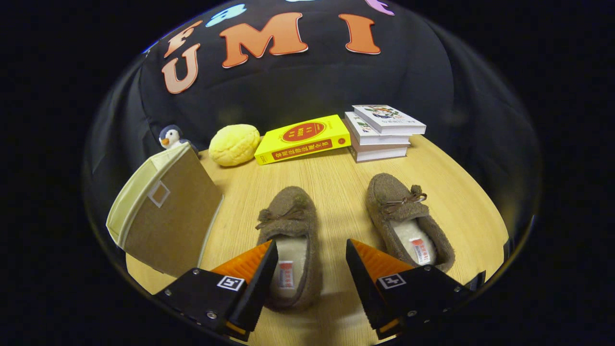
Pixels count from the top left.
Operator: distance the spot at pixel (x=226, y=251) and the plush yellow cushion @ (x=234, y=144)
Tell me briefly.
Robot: Best guess: 32 cm.
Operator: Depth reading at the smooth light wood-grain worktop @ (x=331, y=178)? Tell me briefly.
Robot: I'd say 36 cm.
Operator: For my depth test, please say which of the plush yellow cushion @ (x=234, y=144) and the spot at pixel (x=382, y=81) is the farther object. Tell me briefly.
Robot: The spot at pixel (x=382, y=81) is more distant.
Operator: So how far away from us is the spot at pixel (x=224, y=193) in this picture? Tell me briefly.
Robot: Looks like 36 cm.
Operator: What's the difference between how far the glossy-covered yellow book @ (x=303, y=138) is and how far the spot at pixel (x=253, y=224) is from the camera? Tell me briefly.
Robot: 14 cm.
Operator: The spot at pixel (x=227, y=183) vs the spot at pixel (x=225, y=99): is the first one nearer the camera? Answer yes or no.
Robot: Yes.
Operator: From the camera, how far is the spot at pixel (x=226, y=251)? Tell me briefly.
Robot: Roughly 23 cm from the viewpoint.
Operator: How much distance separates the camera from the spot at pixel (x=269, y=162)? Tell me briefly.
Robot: That's 43 cm.
